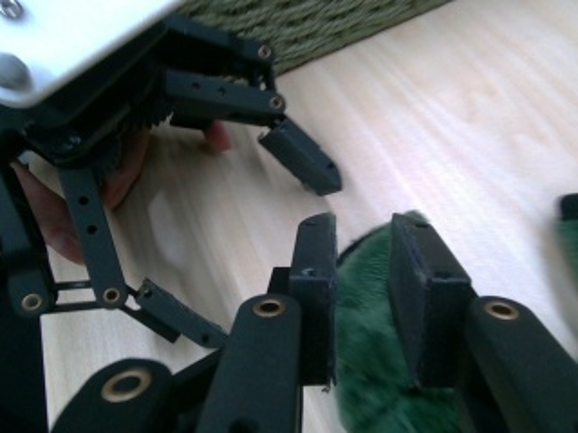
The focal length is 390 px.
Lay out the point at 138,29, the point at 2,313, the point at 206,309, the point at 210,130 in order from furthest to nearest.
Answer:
the point at 2,313, the point at 210,130, the point at 206,309, the point at 138,29

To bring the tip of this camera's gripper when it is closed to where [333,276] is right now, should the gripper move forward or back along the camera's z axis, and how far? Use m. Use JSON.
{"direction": "back", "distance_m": 0.038}

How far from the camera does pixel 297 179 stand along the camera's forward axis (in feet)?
0.676

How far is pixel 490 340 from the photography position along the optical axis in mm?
58

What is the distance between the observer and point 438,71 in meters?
0.222

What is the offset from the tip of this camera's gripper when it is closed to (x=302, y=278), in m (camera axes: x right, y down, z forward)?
(-0.016, 0.005, -0.039)

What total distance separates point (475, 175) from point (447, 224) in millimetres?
31

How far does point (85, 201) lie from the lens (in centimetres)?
14.4

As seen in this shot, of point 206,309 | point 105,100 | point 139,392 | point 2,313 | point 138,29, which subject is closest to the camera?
point 139,392

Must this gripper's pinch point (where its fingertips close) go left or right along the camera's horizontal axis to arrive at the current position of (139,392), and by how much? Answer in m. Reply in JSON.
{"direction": "left", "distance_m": 0.038}

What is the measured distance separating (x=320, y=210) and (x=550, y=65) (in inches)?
6.06

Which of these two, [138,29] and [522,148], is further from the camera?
[522,148]

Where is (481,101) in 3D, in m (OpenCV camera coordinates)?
(0.105, -0.062, 0.204)

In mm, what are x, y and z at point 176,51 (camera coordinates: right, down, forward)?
(-45, -66, 162)

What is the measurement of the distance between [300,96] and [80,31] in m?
0.155

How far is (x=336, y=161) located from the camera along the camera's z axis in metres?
0.206

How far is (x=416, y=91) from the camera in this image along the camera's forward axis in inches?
8.57

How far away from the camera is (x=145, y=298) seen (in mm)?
145

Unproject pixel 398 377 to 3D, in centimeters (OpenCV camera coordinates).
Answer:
(3.4, 5.1, 12.0)

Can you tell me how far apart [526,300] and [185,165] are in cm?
18.4

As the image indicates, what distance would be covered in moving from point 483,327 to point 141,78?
13.7 cm

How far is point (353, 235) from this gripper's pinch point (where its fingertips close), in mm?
74

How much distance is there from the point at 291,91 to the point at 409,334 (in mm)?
187

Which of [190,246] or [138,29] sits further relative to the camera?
[190,246]

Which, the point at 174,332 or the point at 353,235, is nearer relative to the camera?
the point at 174,332

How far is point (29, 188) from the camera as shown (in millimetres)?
154

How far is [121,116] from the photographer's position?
0.145m
